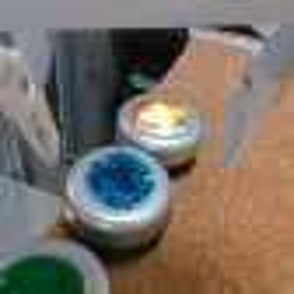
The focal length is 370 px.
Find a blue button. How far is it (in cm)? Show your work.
Pixel: (117, 180)
Edge pixels: (98, 160), (140, 202)
Span in pixels = √((140 - 98)² + (202 - 160)²) = 59 px
Actual span ≈ 3.9 cm
Depth = focal length · actual span / span in pixels = 370 · 3.9 / 59 = 24.5 cm
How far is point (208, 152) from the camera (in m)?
0.316
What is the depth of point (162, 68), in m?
1.866
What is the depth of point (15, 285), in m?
0.176
